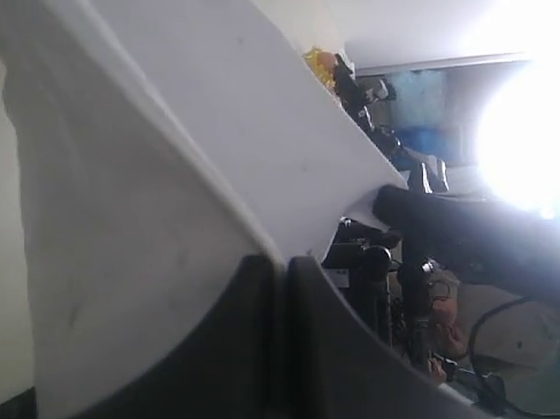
### which is deeper the spot at pixel (x=389, y=44) or the spot at pixel (x=240, y=346)
A) the spot at pixel (x=240, y=346) B) the spot at pixel (x=389, y=44)
B)

### which is deeper the spot at pixel (x=294, y=356) or the spot at pixel (x=371, y=0)
A) the spot at pixel (x=294, y=356) B) the spot at pixel (x=371, y=0)
B)

### which is deeper the spot at pixel (x=299, y=280) or the spot at pixel (x=389, y=30)
A) the spot at pixel (x=299, y=280) B) the spot at pixel (x=389, y=30)
B)

### How far into the scene is the spot at pixel (x=215, y=370), counting from the camera?
A) 73 mm B) 36 mm C) 26 mm D) 51 mm
A)

### How far is the spot at pixel (x=240, y=346) located from the spot at pixel (x=371, y=0)?
A) 1703 mm B) 5813 mm C) 3861 mm D) 2564 mm
A)

### How far is the spot at pixel (x=389, y=30) from the spot at pixel (x=215, y=370)?
A) 2812 mm B) 1968 mm C) 964 mm D) 1378 mm
B)

